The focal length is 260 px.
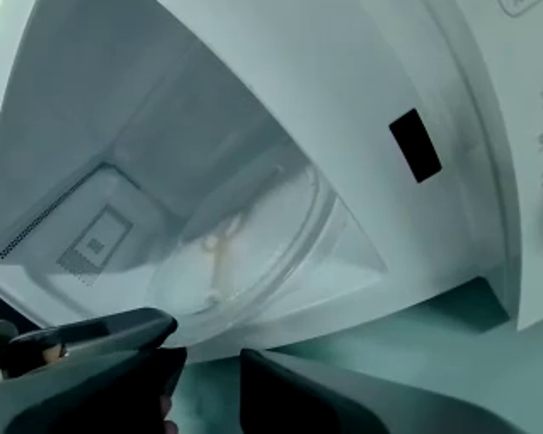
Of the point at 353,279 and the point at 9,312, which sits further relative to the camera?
the point at 9,312

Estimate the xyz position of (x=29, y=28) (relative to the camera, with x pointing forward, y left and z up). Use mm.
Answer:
(54, 81, 72)

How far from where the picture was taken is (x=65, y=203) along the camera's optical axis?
26.1 centimetres

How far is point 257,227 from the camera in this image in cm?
23.5

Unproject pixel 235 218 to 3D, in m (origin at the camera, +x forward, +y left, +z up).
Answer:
(0.266, 0.036, -0.002)

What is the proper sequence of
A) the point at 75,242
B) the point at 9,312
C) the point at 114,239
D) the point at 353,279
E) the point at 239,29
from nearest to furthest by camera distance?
the point at 239,29
the point at 353,279
the point at 9,312
the point at 75,242
the point at 114,239

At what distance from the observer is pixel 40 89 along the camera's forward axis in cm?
8.8

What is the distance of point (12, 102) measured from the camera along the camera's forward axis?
7.4cm

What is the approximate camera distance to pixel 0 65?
0.189ft

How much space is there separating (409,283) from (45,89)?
20.6 cm

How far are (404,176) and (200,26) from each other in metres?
0.080

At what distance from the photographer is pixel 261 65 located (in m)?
0.070

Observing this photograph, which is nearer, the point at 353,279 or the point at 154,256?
the point at 353,279

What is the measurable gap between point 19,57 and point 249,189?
0.257 metres

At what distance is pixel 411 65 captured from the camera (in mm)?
68

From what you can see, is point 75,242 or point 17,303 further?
point 75,242

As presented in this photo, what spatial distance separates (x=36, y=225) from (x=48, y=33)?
0.814 ft

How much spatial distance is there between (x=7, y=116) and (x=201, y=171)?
1.001 feet

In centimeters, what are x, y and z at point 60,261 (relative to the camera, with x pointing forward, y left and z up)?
(24.0, 25.1, -5.4)

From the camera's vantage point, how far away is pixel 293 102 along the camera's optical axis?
0.251ft

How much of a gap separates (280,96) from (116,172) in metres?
0.375

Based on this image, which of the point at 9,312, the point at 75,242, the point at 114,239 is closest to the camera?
the point at 9,312

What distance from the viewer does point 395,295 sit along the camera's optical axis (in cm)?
12.4
